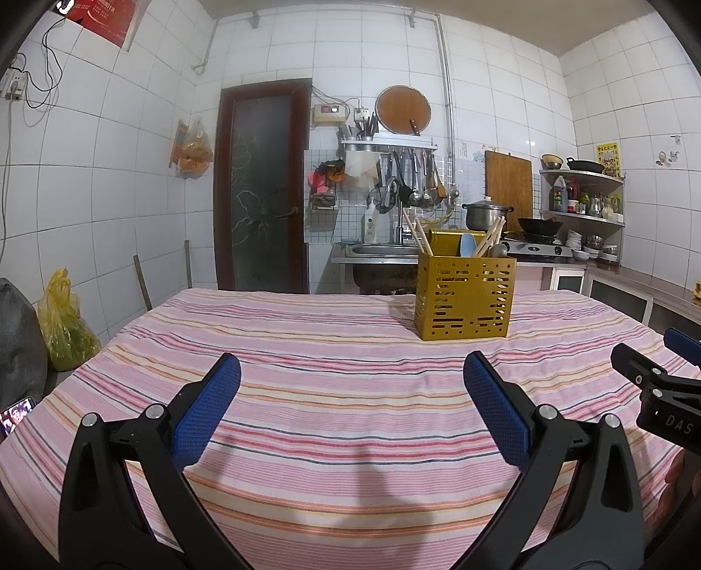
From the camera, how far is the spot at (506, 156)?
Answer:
around 1.57 metres
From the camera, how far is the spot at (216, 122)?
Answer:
around 1.49 metres
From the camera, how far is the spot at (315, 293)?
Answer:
around 1.77 metres
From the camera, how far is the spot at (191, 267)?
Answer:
around 1.72 metres
